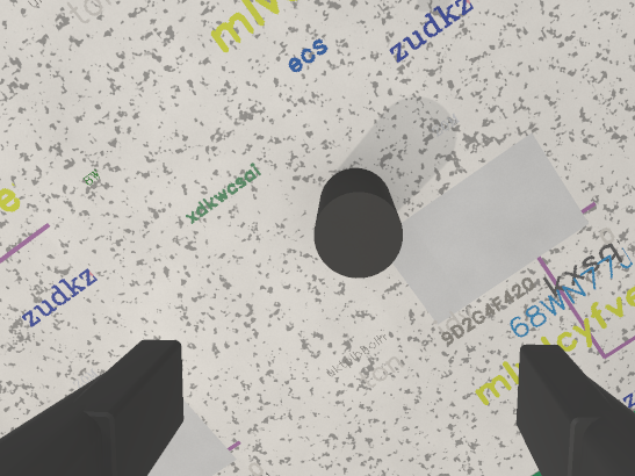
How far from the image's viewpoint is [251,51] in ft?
0.887

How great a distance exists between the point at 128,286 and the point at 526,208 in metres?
0.187

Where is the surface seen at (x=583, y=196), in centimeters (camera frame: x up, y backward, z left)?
(1.9, -28.0, -12.3)

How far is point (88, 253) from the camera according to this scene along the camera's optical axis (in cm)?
29.7

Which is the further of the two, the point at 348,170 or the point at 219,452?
the point at 219,452

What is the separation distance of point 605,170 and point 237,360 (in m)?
0.195

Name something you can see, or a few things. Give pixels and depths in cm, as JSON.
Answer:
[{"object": "cylinder", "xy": [356, 224], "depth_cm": 22.8}]

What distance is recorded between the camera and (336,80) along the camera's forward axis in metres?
0.272

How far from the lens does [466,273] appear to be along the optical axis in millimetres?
292

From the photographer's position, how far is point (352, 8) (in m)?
0.264

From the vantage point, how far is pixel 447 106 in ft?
0.894

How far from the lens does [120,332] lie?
12.05 inches

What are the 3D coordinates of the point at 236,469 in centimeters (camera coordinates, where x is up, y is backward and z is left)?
(-11.6, -32.3, 4.0)

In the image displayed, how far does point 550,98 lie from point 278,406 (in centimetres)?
19.5

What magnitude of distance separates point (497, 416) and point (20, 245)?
240mm

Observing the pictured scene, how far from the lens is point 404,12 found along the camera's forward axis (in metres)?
0.263
